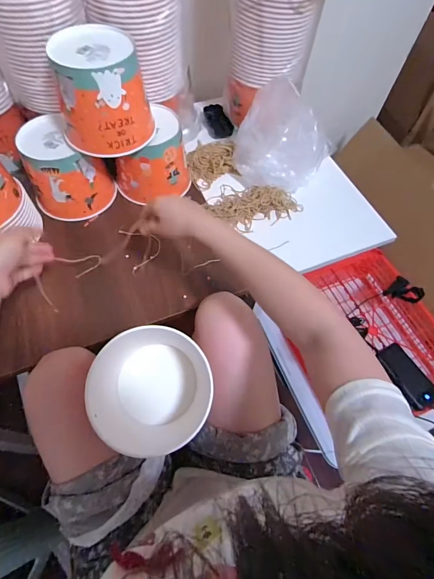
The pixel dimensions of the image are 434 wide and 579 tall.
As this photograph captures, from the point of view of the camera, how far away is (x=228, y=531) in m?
0.34

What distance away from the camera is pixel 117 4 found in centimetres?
52.8

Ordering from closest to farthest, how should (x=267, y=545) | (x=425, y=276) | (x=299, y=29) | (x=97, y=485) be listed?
(x=267, y=545) → (x=97, y=485) → (x=299, y=29) → (x=425, y=276)

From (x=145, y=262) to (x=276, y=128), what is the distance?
15.31 inches

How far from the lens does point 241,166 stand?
0.72 metres

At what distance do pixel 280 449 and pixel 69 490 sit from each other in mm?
317

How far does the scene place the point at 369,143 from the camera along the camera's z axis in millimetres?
1161

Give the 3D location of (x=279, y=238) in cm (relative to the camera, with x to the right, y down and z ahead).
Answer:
(13.2, -10.9, 69.5)

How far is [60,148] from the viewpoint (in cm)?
60.4

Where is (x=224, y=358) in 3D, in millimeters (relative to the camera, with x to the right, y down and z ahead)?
(11, 106, 502)

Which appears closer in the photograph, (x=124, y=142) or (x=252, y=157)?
(x=124, y=142)

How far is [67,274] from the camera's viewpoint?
601 millimetres

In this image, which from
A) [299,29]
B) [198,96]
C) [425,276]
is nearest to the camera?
[299,29]

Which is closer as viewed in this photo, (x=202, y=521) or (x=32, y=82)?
(x=202, y=521)

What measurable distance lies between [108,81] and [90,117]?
0.216ft

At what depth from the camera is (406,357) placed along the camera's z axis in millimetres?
864

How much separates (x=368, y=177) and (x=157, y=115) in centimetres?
87.6

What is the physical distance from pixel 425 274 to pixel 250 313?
91.5 cm

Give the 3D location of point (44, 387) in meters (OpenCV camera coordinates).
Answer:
(-0.255, 0.145, 0.485)

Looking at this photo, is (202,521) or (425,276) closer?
(202,521)

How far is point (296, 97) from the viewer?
26.11 inches

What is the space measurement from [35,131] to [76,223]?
17.7 centimetres

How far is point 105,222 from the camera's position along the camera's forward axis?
700mm
